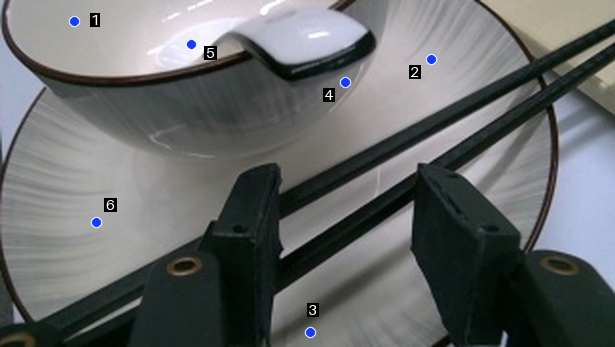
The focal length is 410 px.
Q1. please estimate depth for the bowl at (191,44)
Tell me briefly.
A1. Roughly 6.3 in from the viewpoint.

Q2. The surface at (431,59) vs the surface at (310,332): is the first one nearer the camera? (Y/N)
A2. N.

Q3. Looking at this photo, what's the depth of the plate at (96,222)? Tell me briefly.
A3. I'd say 5.8 in.

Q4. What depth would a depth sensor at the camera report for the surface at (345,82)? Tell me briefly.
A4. It's 4.7 in away.

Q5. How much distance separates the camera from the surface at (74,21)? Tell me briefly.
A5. The surface at (74,21) sits about 5.3 in away.

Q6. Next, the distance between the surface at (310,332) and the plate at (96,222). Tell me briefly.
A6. approx 3.5 in

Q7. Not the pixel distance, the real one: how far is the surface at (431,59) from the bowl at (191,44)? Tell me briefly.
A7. Just about 3.8 in.

